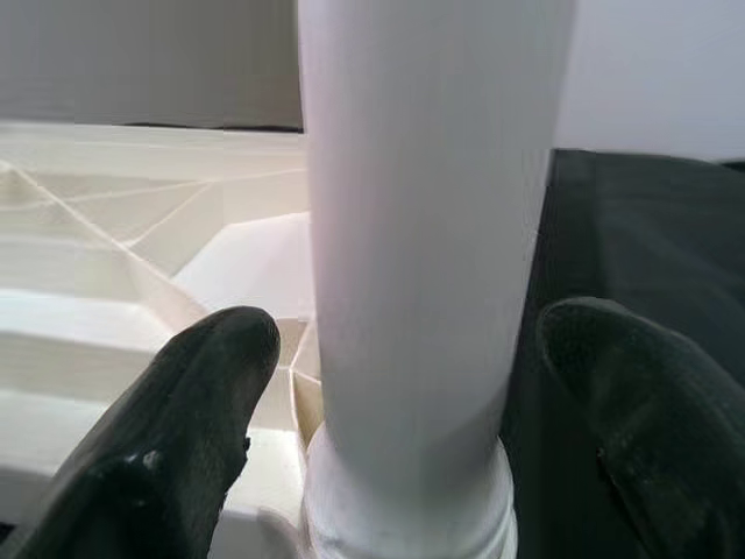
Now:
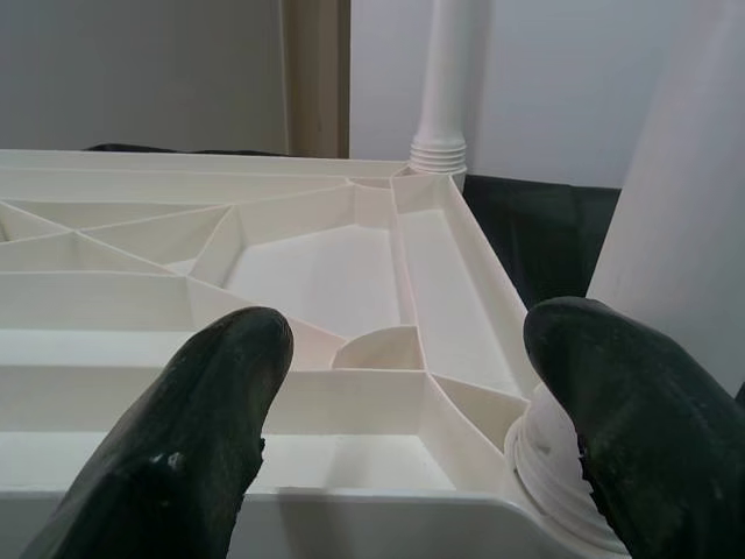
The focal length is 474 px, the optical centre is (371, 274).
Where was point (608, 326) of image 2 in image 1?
on the gripper
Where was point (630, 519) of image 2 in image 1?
on the gripper
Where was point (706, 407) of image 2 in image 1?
on the gripper
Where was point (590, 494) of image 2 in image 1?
on the gripper
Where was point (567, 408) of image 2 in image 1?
on the gripper
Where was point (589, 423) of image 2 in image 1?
on the gripper
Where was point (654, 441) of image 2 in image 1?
on the gripper
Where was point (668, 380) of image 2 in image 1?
on the gripper
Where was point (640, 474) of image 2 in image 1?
on the gripper
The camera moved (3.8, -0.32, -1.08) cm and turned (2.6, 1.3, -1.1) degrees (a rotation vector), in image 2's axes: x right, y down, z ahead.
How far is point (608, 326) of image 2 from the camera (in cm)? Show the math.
Same point in image 1: it moves with the camera, so can't triangulate
Depth: about 7.7 cm
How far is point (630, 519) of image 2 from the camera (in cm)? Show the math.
Same point in image 1: it moves with the camera, so can't triangulate
Depth: about 6.9 cm
